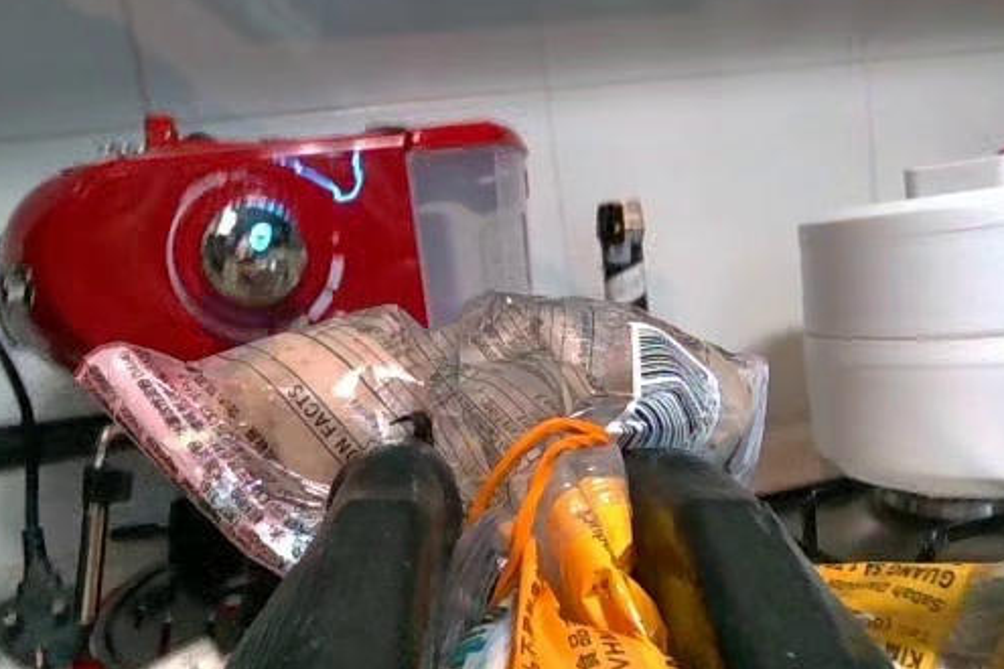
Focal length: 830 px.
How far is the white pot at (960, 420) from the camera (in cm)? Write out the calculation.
True size ≈ 8.8 cm
Edges: (958, 339), (962, 495)
Size in the image = √((962 − 958)² + (495 − 339)²) = 156 px
Depth = focal length × true size / size in the image = 830 × 8.8 / 156 = 46.8 cm
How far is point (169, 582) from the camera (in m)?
0.46
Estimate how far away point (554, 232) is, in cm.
62.6
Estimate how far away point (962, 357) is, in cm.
45.2
